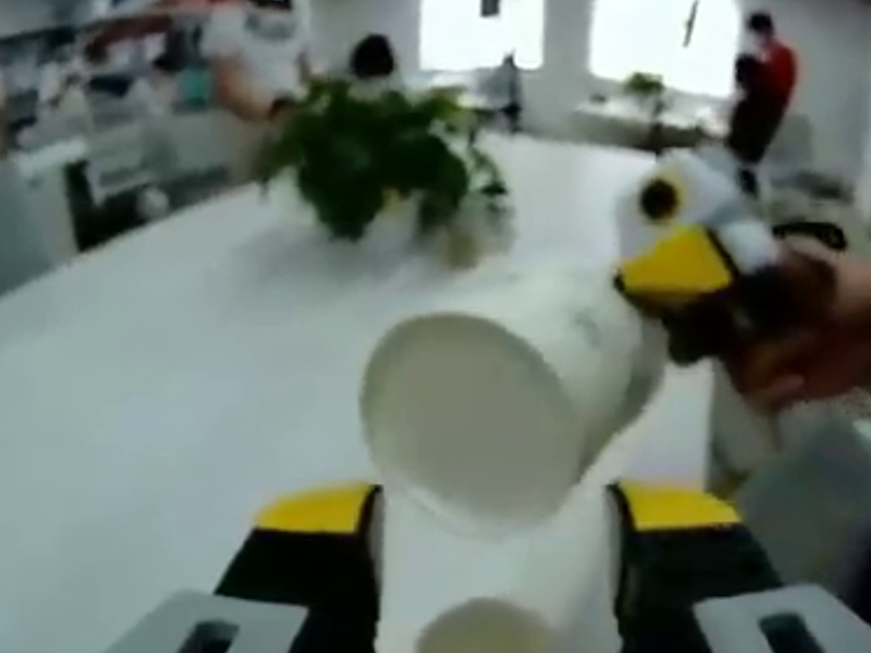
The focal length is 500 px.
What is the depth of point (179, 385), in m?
0.52
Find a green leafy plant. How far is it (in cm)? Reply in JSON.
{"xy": [361, 153], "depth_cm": 70.1}
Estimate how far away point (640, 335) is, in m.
0.14
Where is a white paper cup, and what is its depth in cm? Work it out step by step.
Location: (502, 389)
Edges: (423, 315), (590, 461)
Size in the image = √((590 - 423)² + (461 - 315)²) = 222 px
Actual size ≈ 5.0 cm
Distance = focal length · actual size / size in the image = 500 · 5.0 / 222 = 11.3 cm
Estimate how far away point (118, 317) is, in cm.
63.4
